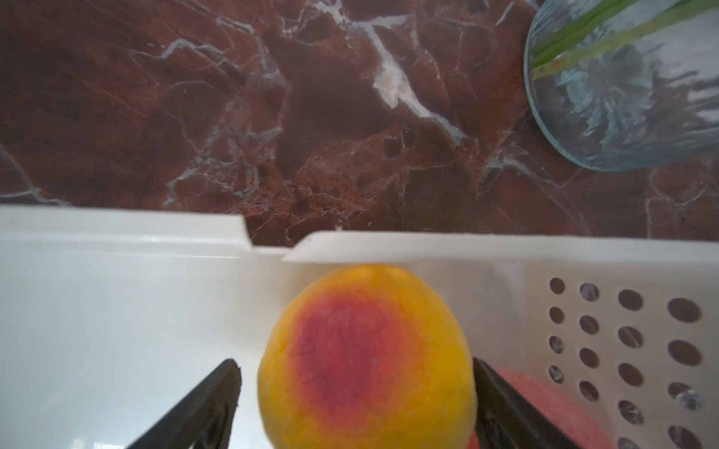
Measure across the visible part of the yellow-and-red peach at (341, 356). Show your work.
Actual span ≈ 6.3 cm
Edges: (263, 356), (471, 356)
Span in the image = 471 − 263 = 208 px
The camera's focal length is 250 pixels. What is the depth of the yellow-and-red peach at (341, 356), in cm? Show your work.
Depth = focal length × actual span / span in the image = 250 × 6.3 / 208 = 7.6 cm
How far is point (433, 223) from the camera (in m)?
0.149
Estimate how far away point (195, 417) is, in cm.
6.9
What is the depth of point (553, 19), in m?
0.151
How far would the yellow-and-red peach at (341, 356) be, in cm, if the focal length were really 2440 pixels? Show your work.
Depth = focal length × actual span / span in the image = 2440 × 6.3 / 208 = 73.9 cm
